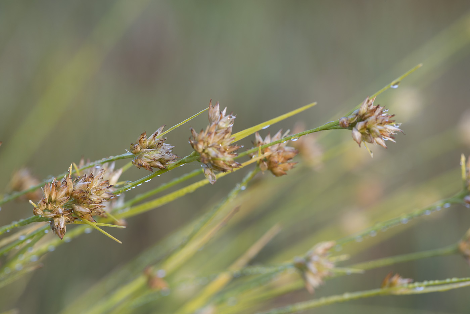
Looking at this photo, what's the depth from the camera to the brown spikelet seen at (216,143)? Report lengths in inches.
2.3 inches.

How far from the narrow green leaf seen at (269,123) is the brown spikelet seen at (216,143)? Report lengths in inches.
0.4 inches.

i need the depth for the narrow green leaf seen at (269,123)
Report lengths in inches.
2.5 inches.

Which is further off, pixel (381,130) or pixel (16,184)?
Pixel (16,184).

